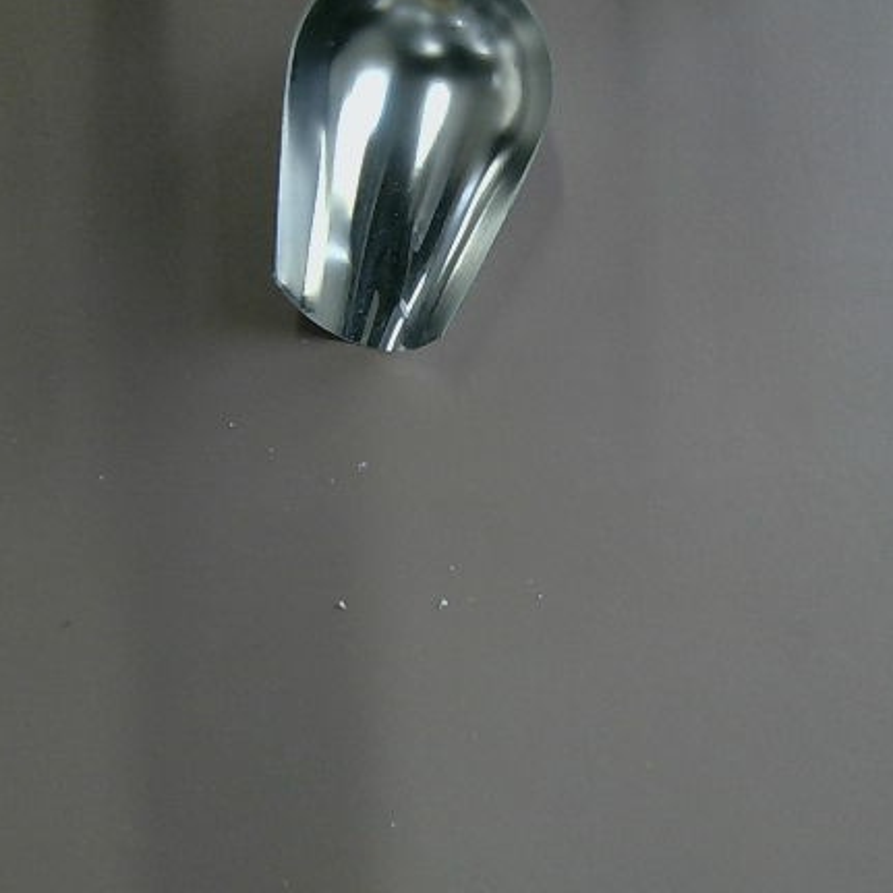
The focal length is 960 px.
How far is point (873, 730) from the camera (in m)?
0.382
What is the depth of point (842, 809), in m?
0.380
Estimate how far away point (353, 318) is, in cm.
36.7
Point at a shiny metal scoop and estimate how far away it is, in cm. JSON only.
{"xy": [421, 69], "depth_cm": 36.2}
